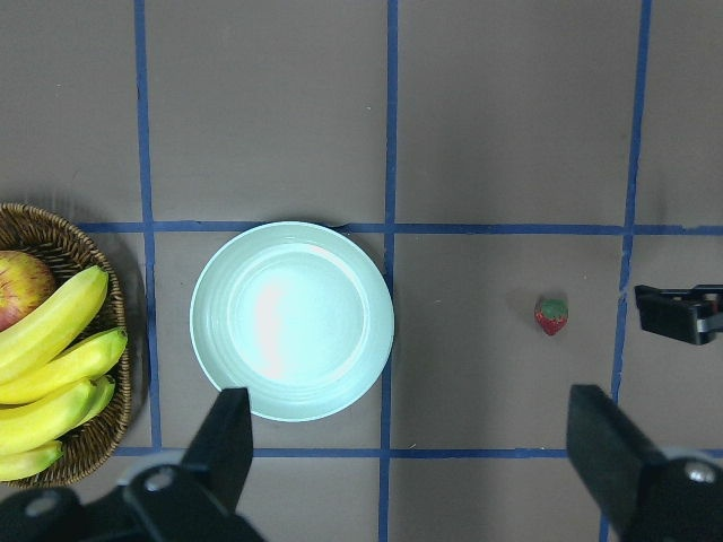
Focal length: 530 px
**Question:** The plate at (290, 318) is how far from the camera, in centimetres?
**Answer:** The plate at (290, 318) lies at roughly 52.7 centimetres from the camera.

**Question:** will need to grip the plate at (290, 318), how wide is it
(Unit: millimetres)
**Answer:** The physical width of the plate at (290, 318) comes out to 196 millimetres.

